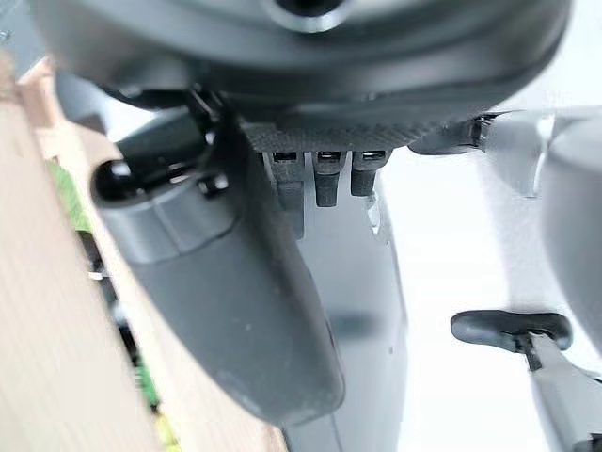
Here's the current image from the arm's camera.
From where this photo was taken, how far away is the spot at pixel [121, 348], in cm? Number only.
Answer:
16.9
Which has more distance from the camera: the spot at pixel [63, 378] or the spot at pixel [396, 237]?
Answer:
spot at pixel [396, 237]
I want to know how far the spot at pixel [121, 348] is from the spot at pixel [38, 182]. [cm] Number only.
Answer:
10.2
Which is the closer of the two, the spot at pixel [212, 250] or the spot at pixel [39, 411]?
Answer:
spot at pixel [212, 250]
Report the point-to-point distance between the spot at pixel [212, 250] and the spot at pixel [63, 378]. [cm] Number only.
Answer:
14.3
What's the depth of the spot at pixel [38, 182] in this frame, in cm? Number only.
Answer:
14.7
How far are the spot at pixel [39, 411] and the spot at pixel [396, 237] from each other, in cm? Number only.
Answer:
57.3
